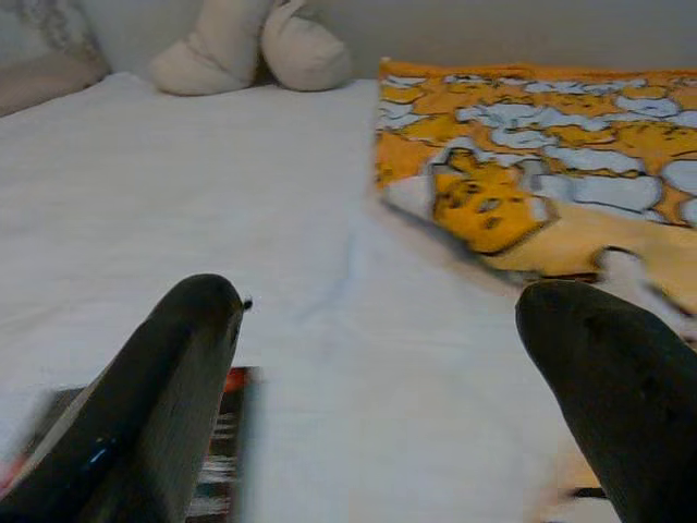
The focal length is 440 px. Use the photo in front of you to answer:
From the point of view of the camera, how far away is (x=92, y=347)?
1.120ft

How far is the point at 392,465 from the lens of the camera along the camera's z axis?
0.254m

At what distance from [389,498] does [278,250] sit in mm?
273

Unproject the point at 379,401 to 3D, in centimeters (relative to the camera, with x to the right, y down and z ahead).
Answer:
(2.2, 9.2, 29.1)

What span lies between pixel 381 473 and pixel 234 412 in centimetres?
9.6

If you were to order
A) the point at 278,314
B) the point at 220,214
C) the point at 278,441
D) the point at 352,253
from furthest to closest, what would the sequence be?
the point at 220,214, the point at 352,253, the point at 278,314, the point at 278,441

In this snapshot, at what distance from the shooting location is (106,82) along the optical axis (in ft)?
3.937

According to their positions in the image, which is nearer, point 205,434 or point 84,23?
point 205,434

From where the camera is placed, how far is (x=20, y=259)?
453mm

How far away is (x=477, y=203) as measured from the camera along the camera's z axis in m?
0.408

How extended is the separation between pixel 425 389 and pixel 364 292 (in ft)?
0.378

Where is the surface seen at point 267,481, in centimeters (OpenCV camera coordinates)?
(-4.4, 12.3, 24.7)

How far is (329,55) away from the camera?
38.89 inches

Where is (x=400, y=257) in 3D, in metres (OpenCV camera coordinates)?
(0.053, -0.003, 0.435)

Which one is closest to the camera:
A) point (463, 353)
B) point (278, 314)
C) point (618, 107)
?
point (463, 353)

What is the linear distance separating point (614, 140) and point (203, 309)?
76.2 centimetres

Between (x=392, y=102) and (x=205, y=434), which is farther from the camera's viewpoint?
(x=392, y=102)

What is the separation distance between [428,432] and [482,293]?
15.1cm

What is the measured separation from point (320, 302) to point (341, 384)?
0.302 feet

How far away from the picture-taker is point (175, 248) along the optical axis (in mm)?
463

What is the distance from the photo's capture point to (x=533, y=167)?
0.565 meters

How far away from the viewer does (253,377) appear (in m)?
0.307

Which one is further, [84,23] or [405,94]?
[84,23]
